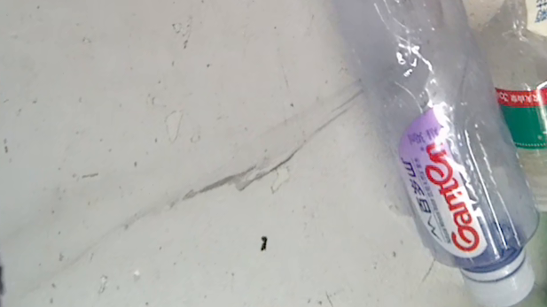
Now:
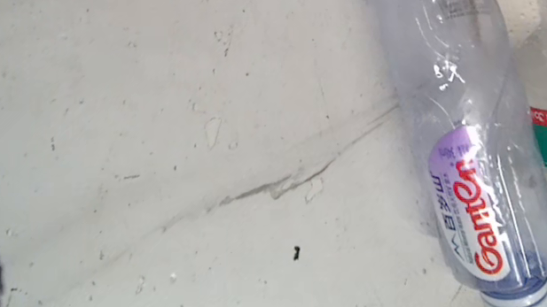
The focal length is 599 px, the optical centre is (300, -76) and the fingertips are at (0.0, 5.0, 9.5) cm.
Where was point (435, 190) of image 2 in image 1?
[407, 174]
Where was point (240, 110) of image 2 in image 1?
[202, 102]
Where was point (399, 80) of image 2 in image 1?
[363, 66]
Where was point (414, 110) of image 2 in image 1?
[380, 95]
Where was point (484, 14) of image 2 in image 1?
out of view
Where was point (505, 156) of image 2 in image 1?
[473, 133]
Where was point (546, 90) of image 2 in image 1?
[509, 70]
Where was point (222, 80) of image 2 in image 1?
[182, 73]
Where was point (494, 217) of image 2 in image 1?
[467, 195]
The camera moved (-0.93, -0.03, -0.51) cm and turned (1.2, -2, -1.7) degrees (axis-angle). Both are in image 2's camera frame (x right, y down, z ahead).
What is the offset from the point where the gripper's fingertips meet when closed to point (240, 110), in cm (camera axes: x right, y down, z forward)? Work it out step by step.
Match in image 1: (202, 102)
Lens distortion: small
With the camera's turn undone = (202, 102) rotated by (-1.2, 2, 1.7) degrees = (217, 112)
Disparity in x = 217 − 240 = -23 px
Pixels from centre = 217 − 300 = -83 px
Depth = (focal length × move right − pixels from centre × move ahead) ÷ disparity = (599 × (-0.93) − (-83) × (-0.51)) ÷ (-23) = (-557.07 − 42.33) ÷ (-23) = -599.4 ÷ (-23) = 26.1 cm
Right of the camera ≈ -2.6 cm
Down from the camera ≈ 7.6 cm
Offset = (right, down, depth) − fingertips = (-2.6, 7.6, 26.1) − (0.0, 5.0, 9.5) = (-2.6, 2.6, 16.6) cm
Between the fingers? no
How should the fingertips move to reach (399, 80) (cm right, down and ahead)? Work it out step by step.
Match in image 1: (363, 66)
Lens distortion: small
With the camera's turn undone = (363, 66) rotated by (-1.2, 2, 1.7) degrees = (380, 82)
Disparity in x = 380 − 399 = -19 px
Pixels from centre = 380 − 300 = 80 px
Depth = (focal length × move right − pixels from centre × move ahead) ÷ disparity = (599 × (-0.93) − 80 × (-0.51)) ÷ (-19) = (-557.07 − (-40.8)) ÷ (-19) = -516.27 ÷ (-19) = 27.2 cm
Right of the camera ≈ 4.5 cm
Down from the camera ≈ 6.6 cm
Offset = (right, down, depth) − fingertips = (4.5, 6.6, 27.2) − (0.0, 5.0, 9.5) = (4.5, 1.6, 17.7) cm
Between the fingers? no
